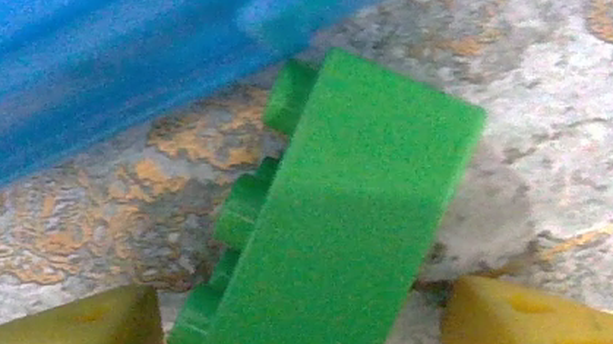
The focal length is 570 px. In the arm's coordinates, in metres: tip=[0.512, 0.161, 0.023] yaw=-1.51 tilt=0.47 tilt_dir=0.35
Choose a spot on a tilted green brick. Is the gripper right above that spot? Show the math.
Tilted green brick: at (346, 240)
Going straight down, the gripper lands at: (309, 310)
Error right in the image ≈ 0.008 m
Error up in the image ≈ 0.018 m
Image right, in the arm's axes = (cos(yaw), sin(yaw)) = (cos(-1.51), sin(-1.51)) = (0.061, -0.998)
Image up, in the arm's axes = (-sin(yaw), cos(yaw)) = (0.998, 0.061)
Move = error right · image right + error up · image up = 0.008 · (0.061, -0.998) + 0.018 · (0.998, 0.061) = (0.018, -0.007) m
Goal = tip + move = (0.512, 0.161) + (0.018, -0.007) = (0.530, 0.154) m
Length of the move = √(0.018² + (-0.007)²) = 0.019 m
Lined up (within 0.02 m)? 0.019 < 0.02, so yes
